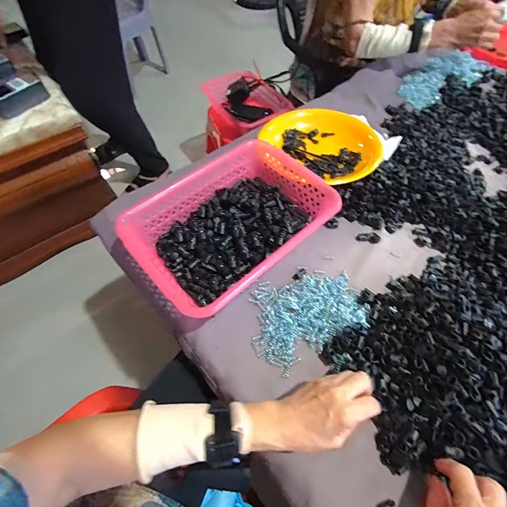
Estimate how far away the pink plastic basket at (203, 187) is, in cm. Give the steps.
Edges: (151, 280), (295, 160)
True size ≈ 30.8 cm
Apparent size = √((295 - 151)² + (280 - 160)²) = 187 px
Focal length ≈ 290 px
Depth = focal length × true size / apparent size = 290 × 30.8 / 187 = 47.8 cm
